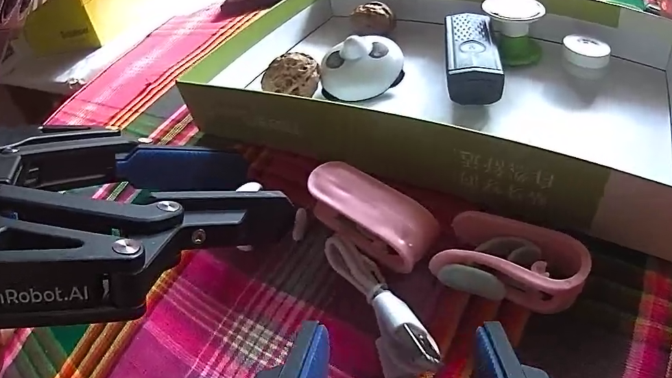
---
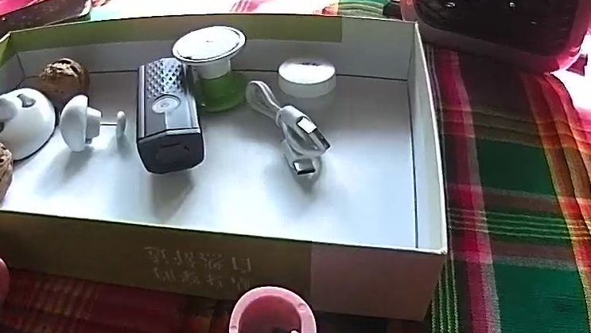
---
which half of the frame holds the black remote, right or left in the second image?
Left.
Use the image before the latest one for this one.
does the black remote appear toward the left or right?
Right.
